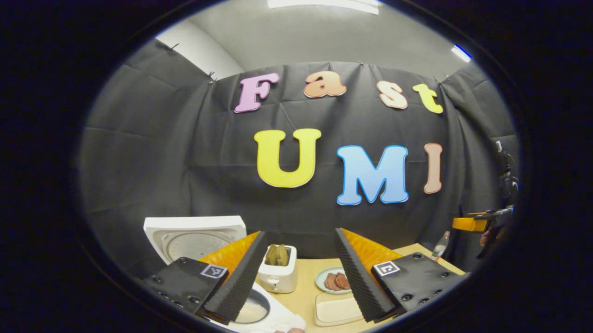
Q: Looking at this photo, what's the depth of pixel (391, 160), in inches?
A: 23.8 inches from the camera.
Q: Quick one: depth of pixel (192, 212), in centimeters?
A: Maybe 76.9 centimeters.
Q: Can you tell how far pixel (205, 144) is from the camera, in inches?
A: I'd estimate 31.9 inches.
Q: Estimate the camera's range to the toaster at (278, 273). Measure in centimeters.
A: The toaster at (278, 273) sits about 38.2 centimeters away.
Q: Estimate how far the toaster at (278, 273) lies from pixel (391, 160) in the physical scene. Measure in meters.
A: Roughly 0.721 meters in a straight line.
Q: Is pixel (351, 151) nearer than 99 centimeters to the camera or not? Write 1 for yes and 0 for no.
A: 1
